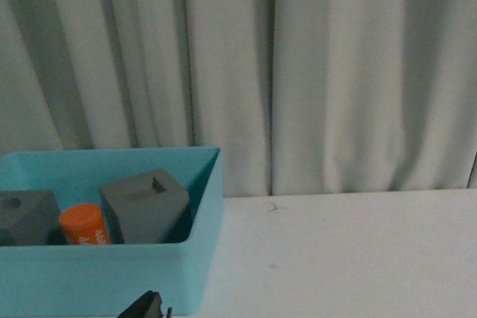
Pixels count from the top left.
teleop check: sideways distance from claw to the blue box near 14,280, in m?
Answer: 0.274 metres left, roughly.
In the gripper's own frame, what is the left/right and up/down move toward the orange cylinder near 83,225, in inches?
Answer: It's 8.8 inches left and 7.1 inches down.
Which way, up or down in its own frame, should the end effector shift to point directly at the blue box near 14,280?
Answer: It's down.
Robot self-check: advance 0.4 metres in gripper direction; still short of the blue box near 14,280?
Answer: nope
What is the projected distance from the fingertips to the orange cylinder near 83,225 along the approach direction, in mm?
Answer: Roughly 303 millimetres ahead of the tips.
